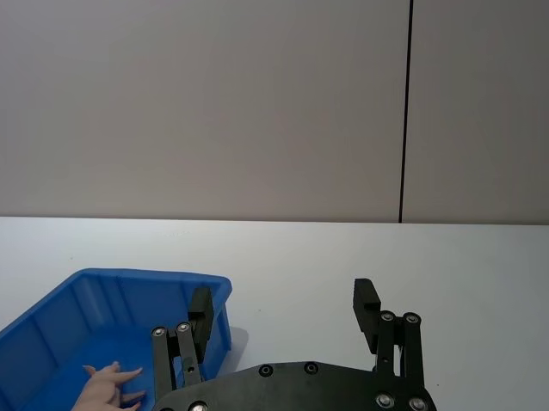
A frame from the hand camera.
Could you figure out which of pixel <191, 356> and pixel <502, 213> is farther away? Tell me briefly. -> When pixel <191, 356> and pixel <502, 213> are compared by camera distance, the farther is pixel <502, 213>.
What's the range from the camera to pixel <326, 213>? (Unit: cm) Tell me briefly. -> Measured from the camera, pixel <326, 213> is 56.0 cm away.
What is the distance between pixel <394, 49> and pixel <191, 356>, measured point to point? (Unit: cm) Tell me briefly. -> A straight line from pixel <394, 49> to pixel <191, 356> would be 44.3 cm long.
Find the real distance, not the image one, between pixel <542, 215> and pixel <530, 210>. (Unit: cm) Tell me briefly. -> The 3D distance between pixel <542, 215> and pixel <530, 210> comes to 1.8 cm.
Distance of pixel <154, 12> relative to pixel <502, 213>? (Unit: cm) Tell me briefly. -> Measured in 3D, the distance from pixel <502, 213> to pixel <154, 12> is 58.5 cm.
